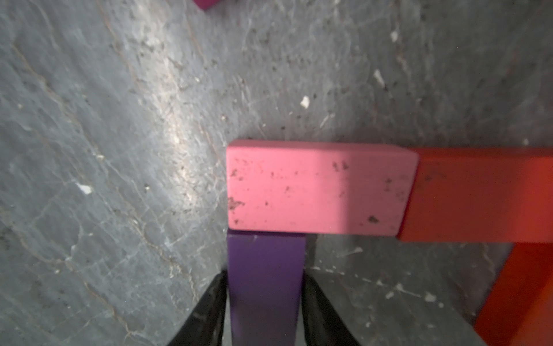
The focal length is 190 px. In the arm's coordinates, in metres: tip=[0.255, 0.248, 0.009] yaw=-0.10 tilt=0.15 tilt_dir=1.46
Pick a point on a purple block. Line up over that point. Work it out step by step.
Purple block: at (265, 285)
Going straight down, the gripper lands at: (267, 283)
Gap right in the picture ≈ -0.001 m
Gap up in the picture ≈ 0.013 m
Picture right, in the arm's axes = (cos(yaw), sin(yaw)) = (cos(-0.10), sin(-0.10)) = (0.995, -0.100)
Picture up, in the arm's axes = (-sin(yaw), cos(yaw)) = (0.100, 0.995)
Move = gap right * picture right + gap up * picture up = -0.001 * (0.995, -0.100) + 0.013 * (0.100, 0.995) = (0.000, 0.013) m
Target = tip + move = (0.255, 0.248) + (0.000, 0.013) = (0.255, 0.261) m
Distance to move = sqrt(0.000^2 + 0.013^2) = 0.013 m
Already lined up (within 0.02 m)? 0.013 < 0.02, so yes
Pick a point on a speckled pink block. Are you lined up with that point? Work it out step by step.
Speckled pink block: at (317, 189)
Going straight down, the gripper lands at: (267, 283)
Gap right in the picture ≈ 0.016 m
Gap up in the picture ≈ 0.053 m
Picture right, in the arm's axes = (cos(yaw), sin(yaw)) = (cos(-0.10), sin(-0.10)) = (0.995, -0.100)
Picture up, in the arm's axes = (-sin(yaw), cos(yaw)) = (0.100, 0.995)
Move = gap right * picture right + gap up * picture up = 0.016 * (0.995, -0.100) + 0.053 * (0.100, 0.995) = (0.021, 0.051) m
Target = tip + move = (0.255, 0.248) + (0.021, 0.051) = (0.276, 0.299) m
Distance to move = sqrt(0.021^2 + 0.051^2) = 0.055 m
Lined up (within 0.02 m)? 0.055 >= 0.02, so no
